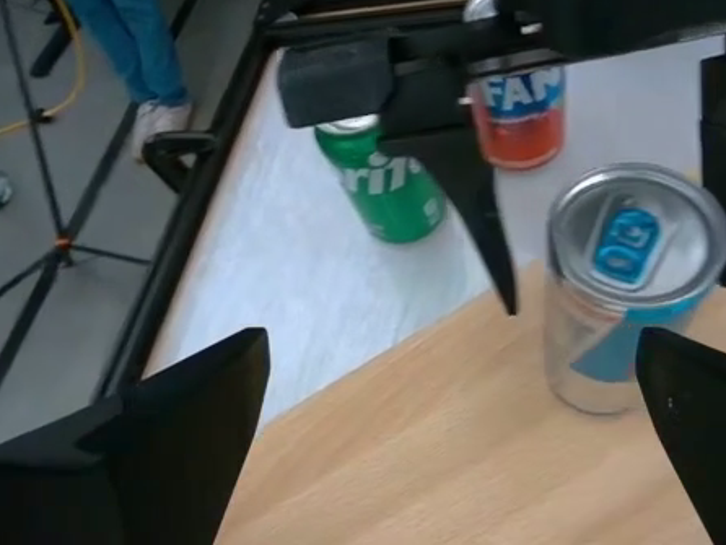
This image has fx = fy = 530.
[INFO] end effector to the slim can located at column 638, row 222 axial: 7 centimetres
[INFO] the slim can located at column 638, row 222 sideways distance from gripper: Right by 7 centimetres
